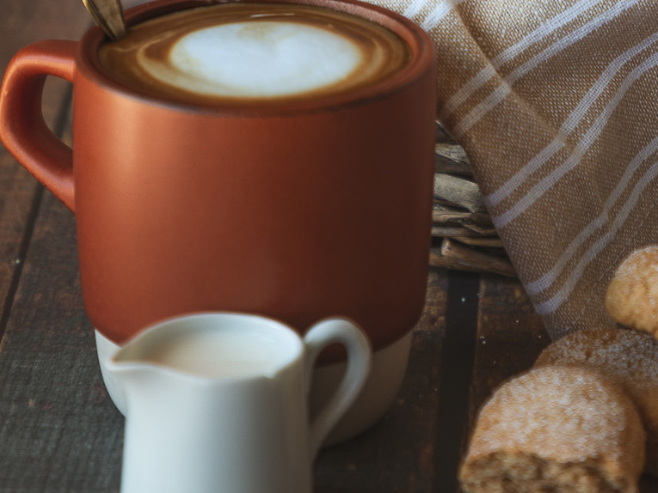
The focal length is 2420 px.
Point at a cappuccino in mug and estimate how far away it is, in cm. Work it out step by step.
Location: (252, 55)
Endpoints: (99, 58), (408, 48)
Size in the image = sqrt((408 - 99)^2 + (58 - 48)^2) = 309 px
True size: about 7.2 cm
Distance from the camera = focal length * true size / size in the image = 2420 * 7.2 / 309 = 56.4 cm
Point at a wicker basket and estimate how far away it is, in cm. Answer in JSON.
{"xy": [450, 159], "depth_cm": 62.4}
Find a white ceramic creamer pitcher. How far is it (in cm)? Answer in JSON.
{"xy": [225, 432], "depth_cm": 51.5}
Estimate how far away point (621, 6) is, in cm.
60.9
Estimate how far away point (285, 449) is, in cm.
52.4
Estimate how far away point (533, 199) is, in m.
0.608
